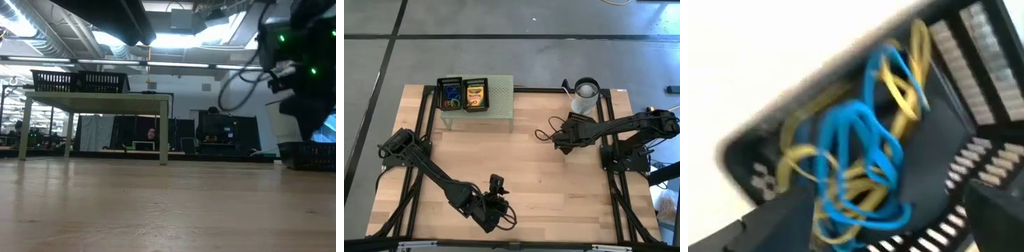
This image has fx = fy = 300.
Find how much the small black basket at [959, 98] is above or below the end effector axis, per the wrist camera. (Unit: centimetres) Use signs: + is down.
-1.1

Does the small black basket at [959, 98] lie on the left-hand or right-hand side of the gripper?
right

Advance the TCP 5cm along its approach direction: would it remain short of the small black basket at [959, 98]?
yes

